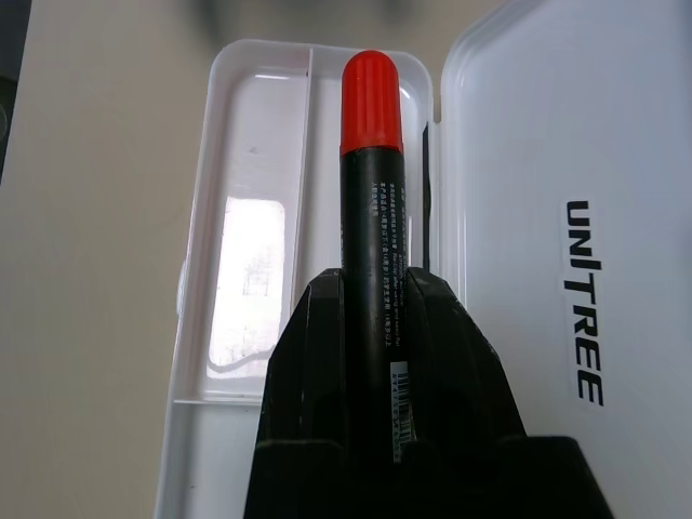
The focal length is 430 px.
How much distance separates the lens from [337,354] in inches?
3.38

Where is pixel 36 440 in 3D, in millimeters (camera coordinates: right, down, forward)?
(-102, 61, 142)

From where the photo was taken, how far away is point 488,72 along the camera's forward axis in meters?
0.15

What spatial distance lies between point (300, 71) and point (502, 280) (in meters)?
0.11

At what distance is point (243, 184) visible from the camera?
0.16 meters

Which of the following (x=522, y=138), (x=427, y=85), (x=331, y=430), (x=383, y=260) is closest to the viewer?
(x=331, y=430)

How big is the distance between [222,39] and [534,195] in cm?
14.0

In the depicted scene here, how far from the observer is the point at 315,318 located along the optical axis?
0.10 meters

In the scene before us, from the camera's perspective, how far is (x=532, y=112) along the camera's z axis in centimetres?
13.2

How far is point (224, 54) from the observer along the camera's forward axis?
0.17 meters

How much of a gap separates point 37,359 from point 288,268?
9.3 centimetres

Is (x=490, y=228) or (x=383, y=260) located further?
(x=490, y=228)

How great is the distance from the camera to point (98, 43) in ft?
0.57

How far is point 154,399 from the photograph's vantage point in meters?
0.15

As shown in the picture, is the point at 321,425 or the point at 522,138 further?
the point at 522,138

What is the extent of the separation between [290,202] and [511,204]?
0.08 metres

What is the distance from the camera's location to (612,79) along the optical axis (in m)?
0.11

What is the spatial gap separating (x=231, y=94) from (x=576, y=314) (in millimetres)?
146

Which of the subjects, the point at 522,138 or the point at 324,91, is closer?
the point at 522,138

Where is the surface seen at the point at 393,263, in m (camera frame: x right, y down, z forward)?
(0.014, 0.001, 0.111)

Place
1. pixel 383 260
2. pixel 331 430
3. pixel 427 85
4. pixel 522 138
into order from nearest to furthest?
pixel 331 430 < pixel 383 260 < pixel 522 138 < pixel 427 85

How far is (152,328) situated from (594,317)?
139mm

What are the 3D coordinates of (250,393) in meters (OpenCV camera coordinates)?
(-0.031, 0.046, 0.147)
